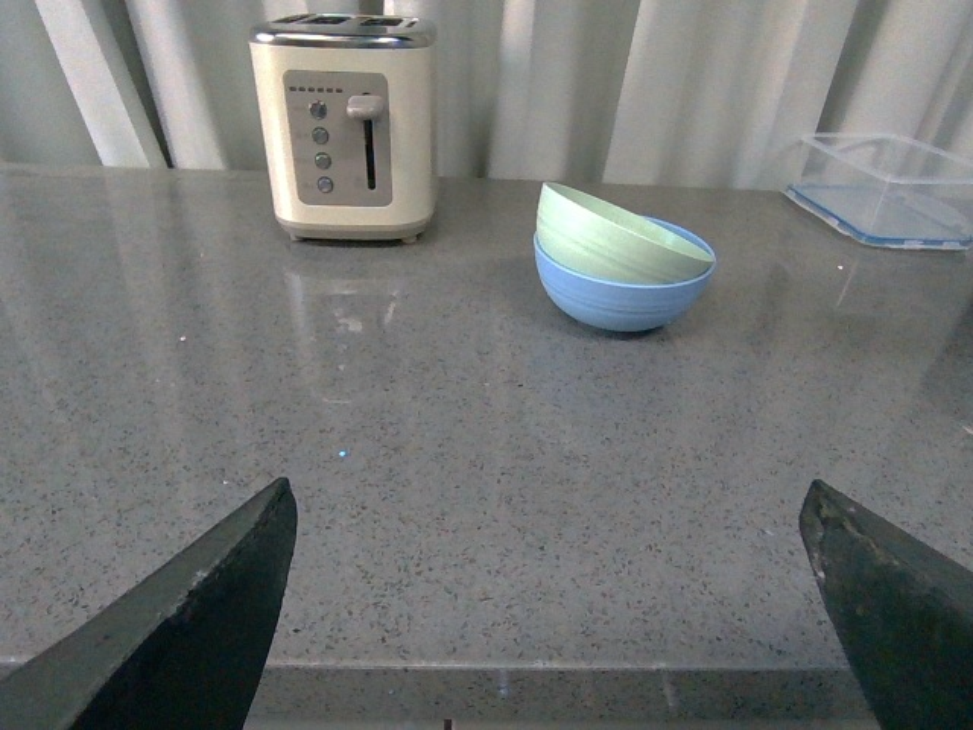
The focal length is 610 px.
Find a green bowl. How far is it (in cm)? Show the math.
Location: (593, 236)
Opposite edges: (538, 214), (691, 278)
Apparent size = sqrt((691 - 538)**2 + (278 - 214)**2) = 166 px
Actual size ~ 11.4 cm
Distance = focal length * actual size / apparent size = 610 * 11.4 / 166 = 41.9 cm
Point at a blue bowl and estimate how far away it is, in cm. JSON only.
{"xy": [610, 304], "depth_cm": 41.3}
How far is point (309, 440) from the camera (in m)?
0.338
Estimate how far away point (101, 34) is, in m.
0.697
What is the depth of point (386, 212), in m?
0.548
